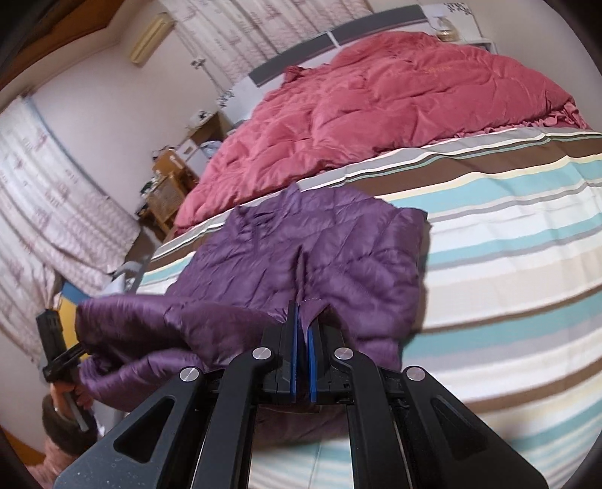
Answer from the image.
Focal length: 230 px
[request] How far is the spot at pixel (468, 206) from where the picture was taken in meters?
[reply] 0.256 m or so.
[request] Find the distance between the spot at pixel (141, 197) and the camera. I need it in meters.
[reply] Somewhere near 1.885 m.
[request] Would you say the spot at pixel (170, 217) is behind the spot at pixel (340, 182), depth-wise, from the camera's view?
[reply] yep
